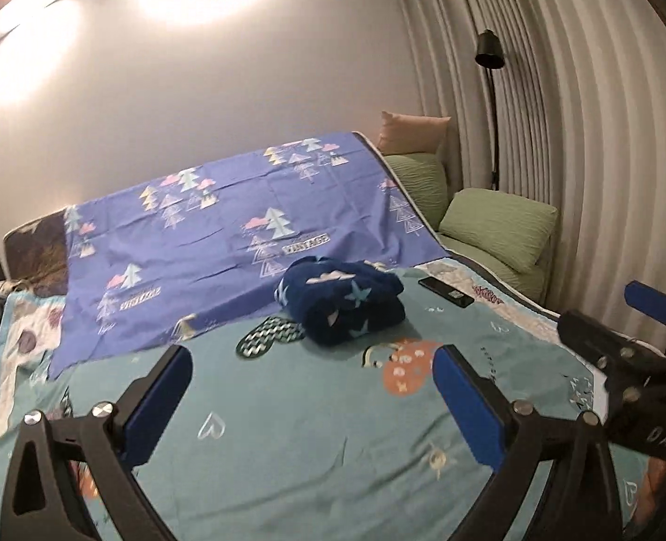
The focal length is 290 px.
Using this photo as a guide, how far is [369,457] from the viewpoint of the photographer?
27.0 cm

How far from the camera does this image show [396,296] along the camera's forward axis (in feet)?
1.681

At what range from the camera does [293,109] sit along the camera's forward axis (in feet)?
3.944

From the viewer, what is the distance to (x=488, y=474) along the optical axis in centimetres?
21.4

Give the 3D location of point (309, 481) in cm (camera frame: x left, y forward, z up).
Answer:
(2.1, 24.7, -22.6)

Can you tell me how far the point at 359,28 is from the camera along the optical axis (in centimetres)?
115.9

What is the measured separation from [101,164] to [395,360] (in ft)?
4.546

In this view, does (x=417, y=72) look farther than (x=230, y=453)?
Yes

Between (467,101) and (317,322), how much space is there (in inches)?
53.03

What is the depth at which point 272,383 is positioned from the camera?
0.403 m

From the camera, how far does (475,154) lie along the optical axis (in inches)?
49.01

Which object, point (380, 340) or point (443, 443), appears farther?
point (380, 340)

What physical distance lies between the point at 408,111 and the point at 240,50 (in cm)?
95.3

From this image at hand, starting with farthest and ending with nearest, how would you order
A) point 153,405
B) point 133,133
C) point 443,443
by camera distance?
point 133,133 > point 443,443 > point 153,405

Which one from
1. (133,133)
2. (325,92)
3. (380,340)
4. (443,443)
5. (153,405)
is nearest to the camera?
(153,405)

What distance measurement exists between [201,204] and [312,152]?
52.4cm

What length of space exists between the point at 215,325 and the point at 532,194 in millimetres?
1297

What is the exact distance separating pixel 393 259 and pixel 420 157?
0.671 metres

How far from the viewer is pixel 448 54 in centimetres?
109.1

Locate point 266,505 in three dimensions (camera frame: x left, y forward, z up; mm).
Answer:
(63, 219, -245)

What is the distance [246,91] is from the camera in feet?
3.590

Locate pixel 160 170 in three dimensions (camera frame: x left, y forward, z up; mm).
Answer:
(756, 1051, 448)
